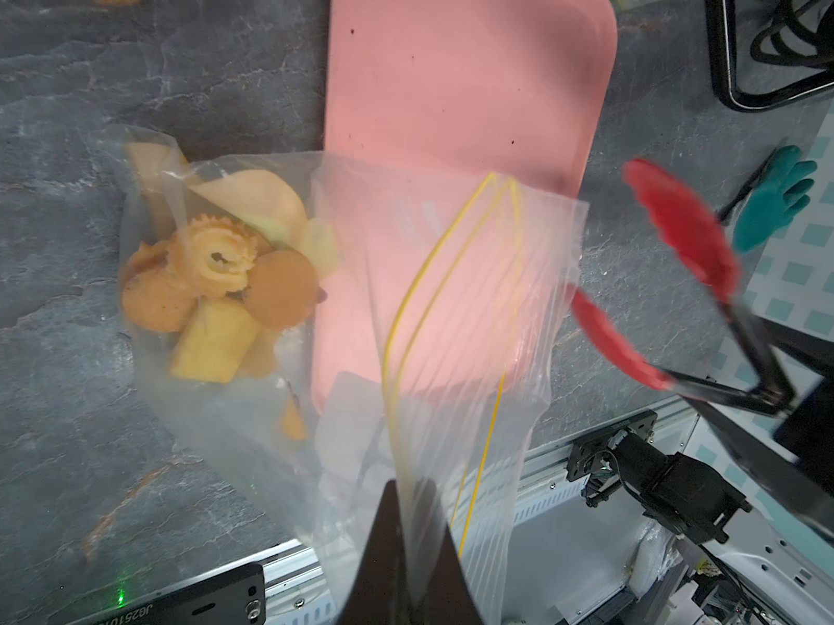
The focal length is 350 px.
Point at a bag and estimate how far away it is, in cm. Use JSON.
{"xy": [343, 346], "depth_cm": 24.8}
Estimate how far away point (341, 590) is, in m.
0.339
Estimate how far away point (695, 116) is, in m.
0.364
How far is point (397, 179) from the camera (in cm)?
23.1
